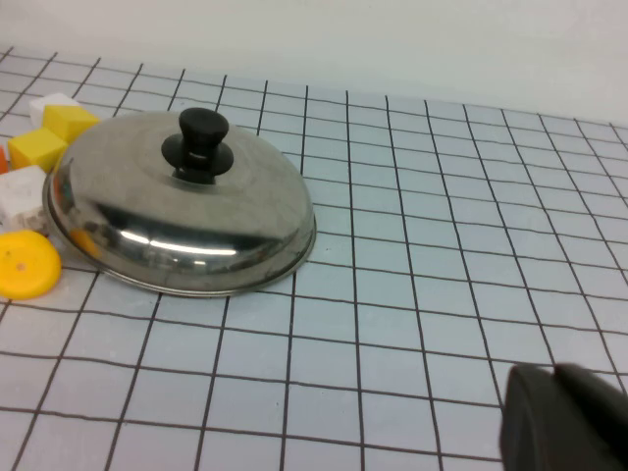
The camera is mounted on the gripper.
**Question:** Where in the image can you see the lid?
**Answer:** column 182, row 202

**Question:** Check: the point at column 603, row 188 nearer than 14 inches to camera? Write 1 for yes and 0 for no.
**Answer:** 0

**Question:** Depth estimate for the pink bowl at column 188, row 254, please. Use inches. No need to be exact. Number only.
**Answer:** not in the image

